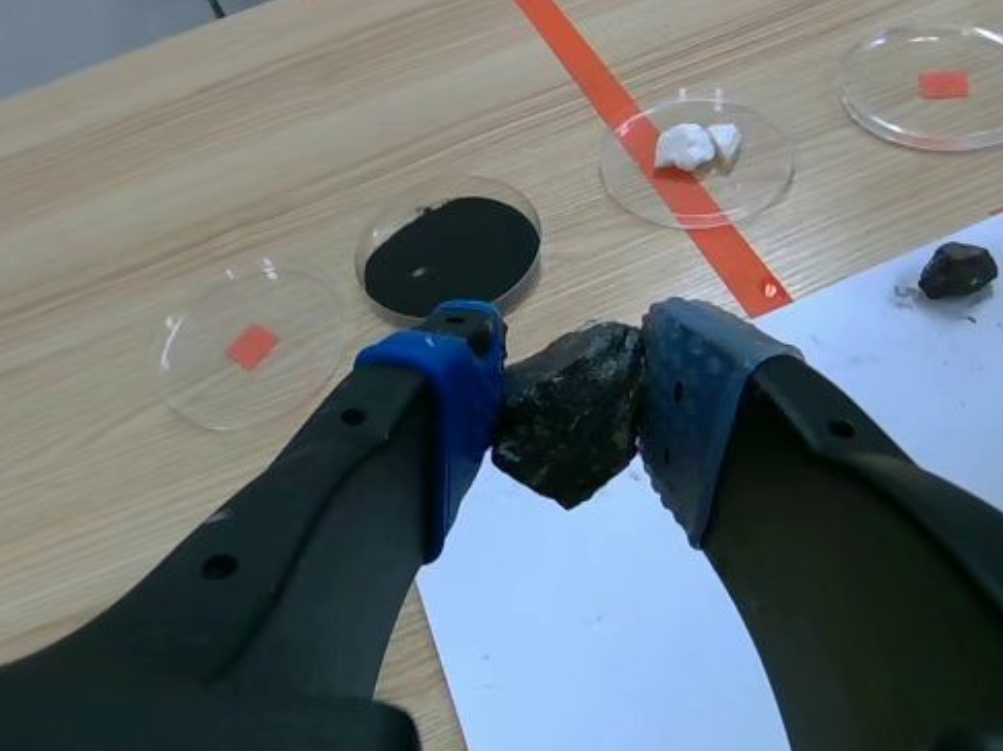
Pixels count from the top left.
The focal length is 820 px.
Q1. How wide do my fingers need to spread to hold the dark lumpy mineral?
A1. 2.4 cm

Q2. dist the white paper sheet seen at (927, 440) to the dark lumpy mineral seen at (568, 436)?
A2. 21.3 cm

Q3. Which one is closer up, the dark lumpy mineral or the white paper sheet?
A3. The dark lumpy mineral

